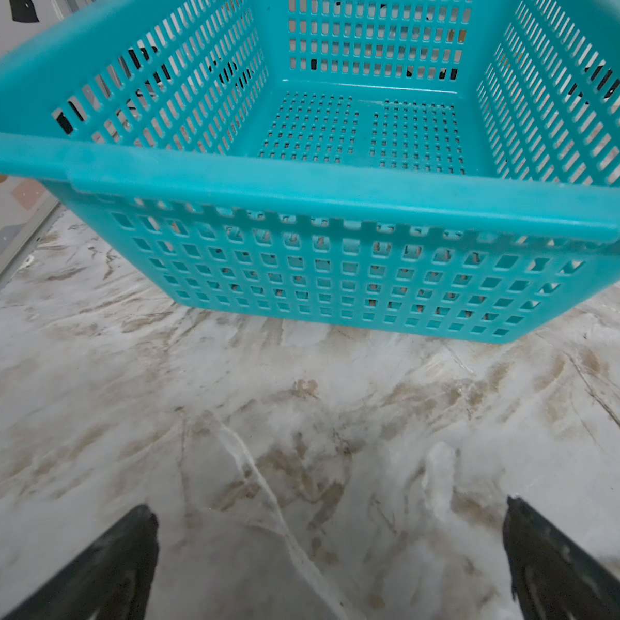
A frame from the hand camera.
> Give me the in-plane correction for aiming the gripper at the teal perforated plastic basket at (322,183).
a. 0 centimetres to the left / 8 centimetres down
b. 0 centimetres to the left / 8 centimetres up
b
> how far till the fingertips are even with the teal perforated plastic basket at (322,183)
a. 5 centimetres
b. 10 centimetres
c. 3 centimetres
d. 1 centimetre
c
